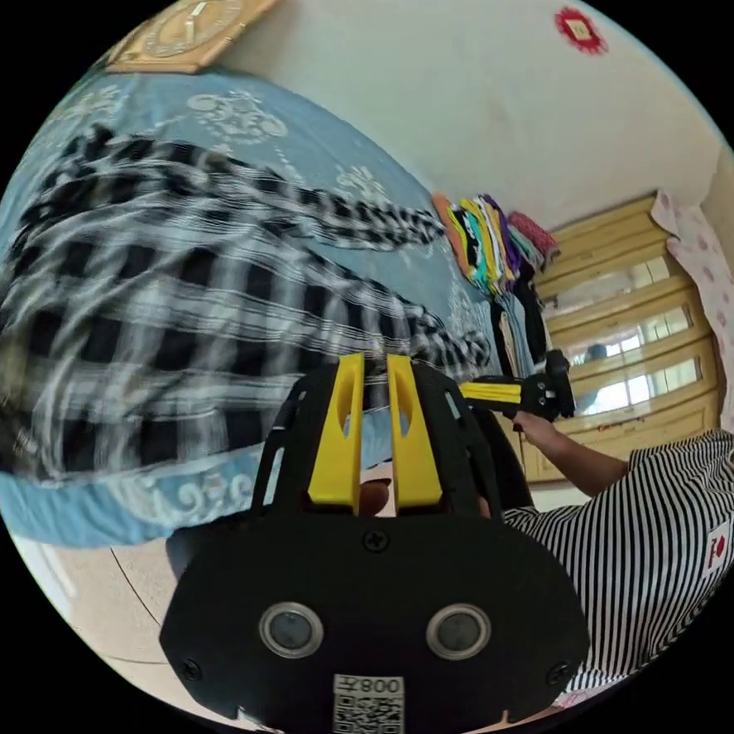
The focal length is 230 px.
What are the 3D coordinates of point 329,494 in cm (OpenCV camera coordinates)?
(-1.1, 3.8, 6.3)

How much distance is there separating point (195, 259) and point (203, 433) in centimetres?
20.1

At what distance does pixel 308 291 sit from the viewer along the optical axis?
0.329m

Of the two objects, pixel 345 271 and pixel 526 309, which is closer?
pixel 345 271

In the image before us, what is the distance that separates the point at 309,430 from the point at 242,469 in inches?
7.15

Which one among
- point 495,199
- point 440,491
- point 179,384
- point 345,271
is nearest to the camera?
point 440,491

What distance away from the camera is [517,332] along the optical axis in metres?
0.808

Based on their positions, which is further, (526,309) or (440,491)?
(526,309)

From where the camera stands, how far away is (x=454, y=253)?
3.108 feet

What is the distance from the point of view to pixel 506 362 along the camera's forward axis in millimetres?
858

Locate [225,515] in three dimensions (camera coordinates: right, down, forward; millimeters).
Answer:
(-147, 153, 185)

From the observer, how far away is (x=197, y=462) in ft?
0.573

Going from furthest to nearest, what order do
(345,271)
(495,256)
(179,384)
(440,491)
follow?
(495,256), (345,271), (179,384), (440,491)

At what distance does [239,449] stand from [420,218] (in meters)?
0.894

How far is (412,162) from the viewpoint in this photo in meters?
0.834

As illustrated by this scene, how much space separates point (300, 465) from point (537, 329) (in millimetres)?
1409

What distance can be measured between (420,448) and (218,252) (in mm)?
315

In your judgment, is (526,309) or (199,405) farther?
(526,309)

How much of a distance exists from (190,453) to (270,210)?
36.0 centimetres

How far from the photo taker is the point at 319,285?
0.346 m

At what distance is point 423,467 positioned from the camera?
0.229 ft

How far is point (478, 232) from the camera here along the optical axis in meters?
0.852

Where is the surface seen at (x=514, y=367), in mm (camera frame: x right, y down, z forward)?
(599, 4, 834)
